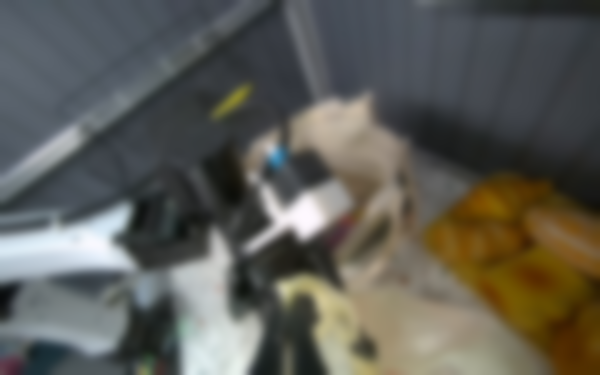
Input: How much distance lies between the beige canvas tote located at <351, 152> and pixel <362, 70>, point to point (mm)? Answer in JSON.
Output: {"estimate_mm": 265}
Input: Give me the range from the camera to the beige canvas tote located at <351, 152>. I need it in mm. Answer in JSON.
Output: {"estimate_mm": 434}
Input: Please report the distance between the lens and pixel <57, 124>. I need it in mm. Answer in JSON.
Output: {"estimate_mm": 461}
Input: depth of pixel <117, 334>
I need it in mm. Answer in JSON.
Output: {"estimate_mm": 388}
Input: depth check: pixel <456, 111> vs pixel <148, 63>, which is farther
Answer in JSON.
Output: {"estimate": "pixel <148, 63>"}
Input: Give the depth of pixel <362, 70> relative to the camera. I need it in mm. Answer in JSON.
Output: {"estimate_mm": 561}
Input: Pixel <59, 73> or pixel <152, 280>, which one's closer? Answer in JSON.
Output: {"estimate": "pixel <59, 73>"}
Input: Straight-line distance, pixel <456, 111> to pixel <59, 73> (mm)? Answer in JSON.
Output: {"estimate_mm": 806}
